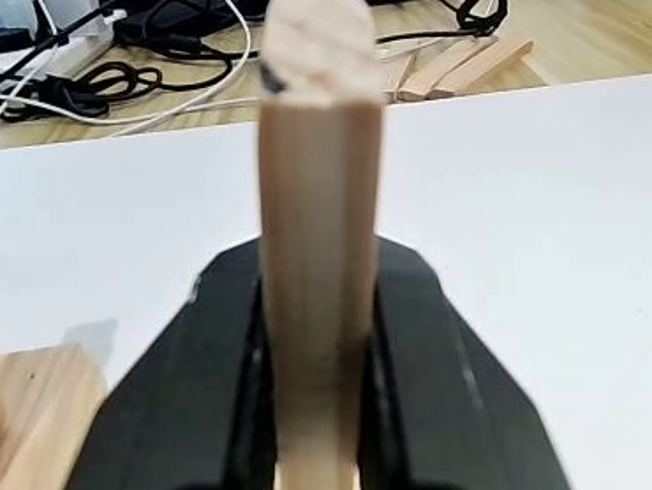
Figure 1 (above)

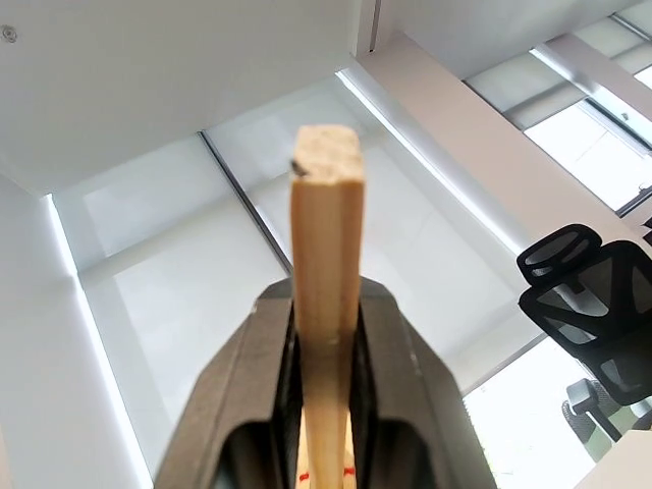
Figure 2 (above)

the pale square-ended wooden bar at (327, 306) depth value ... 6 centimeters.
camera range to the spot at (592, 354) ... 120 centimeters.
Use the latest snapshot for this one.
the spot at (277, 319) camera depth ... 7 centimeters.
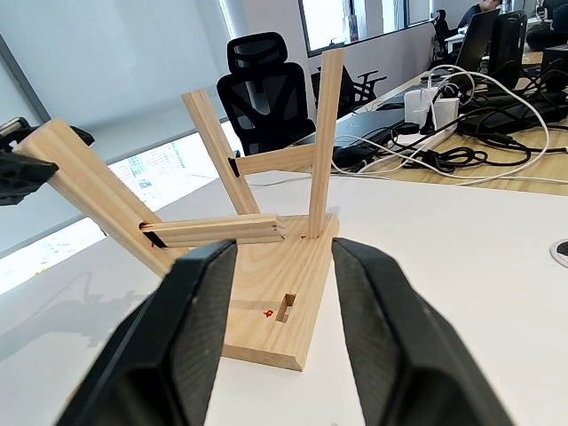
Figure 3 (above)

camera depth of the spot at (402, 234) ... 37 centimeters.
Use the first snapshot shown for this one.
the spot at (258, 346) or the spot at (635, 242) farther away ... The spot at (635, 242).
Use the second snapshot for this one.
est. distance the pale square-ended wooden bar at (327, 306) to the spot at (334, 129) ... 4 centimeters.
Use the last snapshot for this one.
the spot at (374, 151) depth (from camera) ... 61 centimeters.
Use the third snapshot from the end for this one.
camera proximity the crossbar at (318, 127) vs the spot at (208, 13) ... The crossbar at (318, 127).
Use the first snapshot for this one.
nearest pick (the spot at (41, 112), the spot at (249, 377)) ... The spot at (249, 377).
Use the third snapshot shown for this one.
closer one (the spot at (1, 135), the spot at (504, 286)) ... The spot at (1, 135).
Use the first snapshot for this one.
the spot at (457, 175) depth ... 30 centimeters.
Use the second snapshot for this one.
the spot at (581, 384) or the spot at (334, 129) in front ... The spot at (334, 129).
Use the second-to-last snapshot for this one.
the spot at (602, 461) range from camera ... 54 centimeters.
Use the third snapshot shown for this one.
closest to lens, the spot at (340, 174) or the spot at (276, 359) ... The spot at (276, 359).
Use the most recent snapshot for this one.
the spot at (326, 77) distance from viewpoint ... 25 centimeters.
